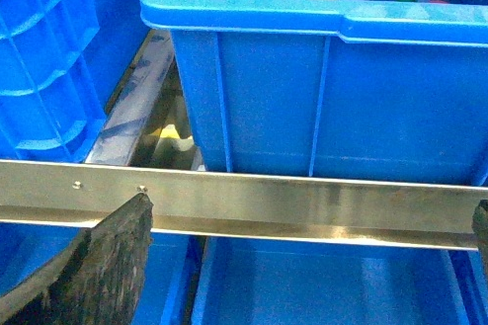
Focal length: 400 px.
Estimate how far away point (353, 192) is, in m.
0.275
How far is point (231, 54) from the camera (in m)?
0.237
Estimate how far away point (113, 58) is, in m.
0.381
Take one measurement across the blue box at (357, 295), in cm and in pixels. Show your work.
Real size: about 42.4 cm
Edges: (197, 295), (459, 295)
Size in the image = 459 - 197 = 262 px
